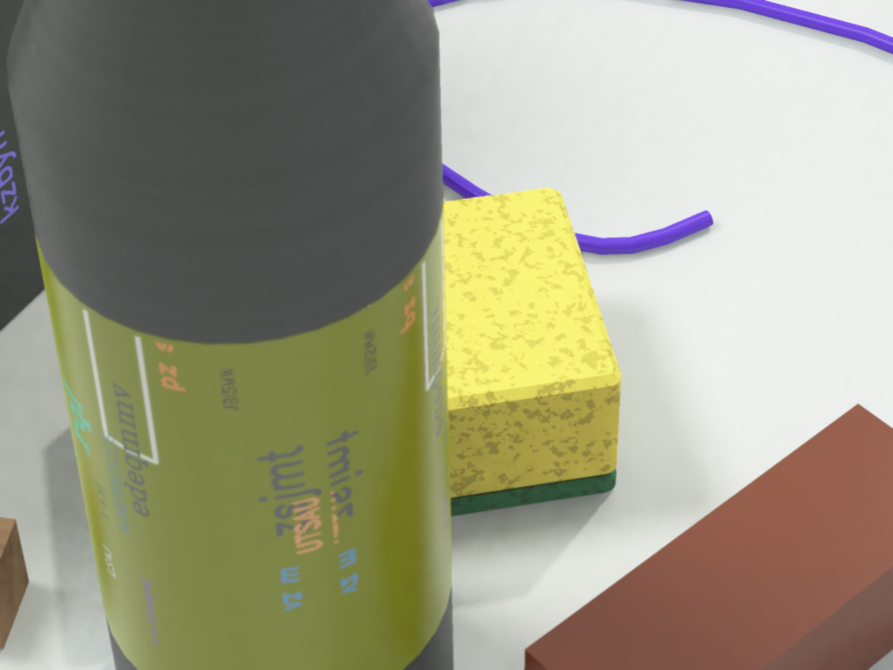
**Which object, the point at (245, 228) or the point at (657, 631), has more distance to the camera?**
The point at (657, 631)

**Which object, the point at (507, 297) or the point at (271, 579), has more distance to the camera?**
The point at (507, 297)

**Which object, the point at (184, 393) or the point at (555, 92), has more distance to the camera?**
The point at (555, 92)

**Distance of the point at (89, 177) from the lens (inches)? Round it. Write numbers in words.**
Sixteen inches

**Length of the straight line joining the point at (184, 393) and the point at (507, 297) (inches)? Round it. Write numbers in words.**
Seven inches

